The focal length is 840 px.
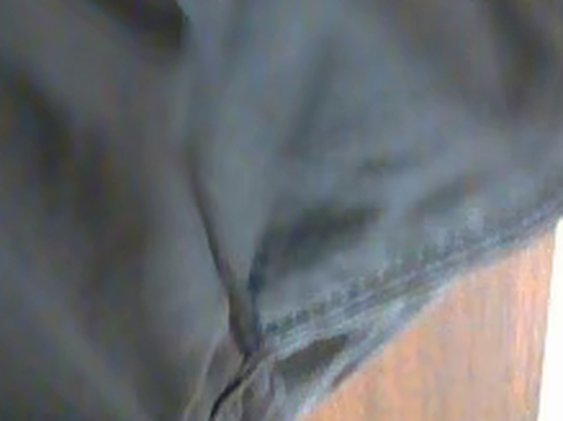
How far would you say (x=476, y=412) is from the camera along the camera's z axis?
384mm

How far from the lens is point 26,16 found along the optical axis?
0.122m

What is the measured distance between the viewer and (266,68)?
158 millimetres

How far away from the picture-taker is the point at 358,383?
0.948 ft

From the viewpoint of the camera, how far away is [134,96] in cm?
13.8

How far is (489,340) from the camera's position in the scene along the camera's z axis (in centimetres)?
35.6

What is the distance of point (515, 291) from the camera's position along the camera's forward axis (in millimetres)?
353

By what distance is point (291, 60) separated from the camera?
0.527ft

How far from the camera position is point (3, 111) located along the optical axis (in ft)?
0.400
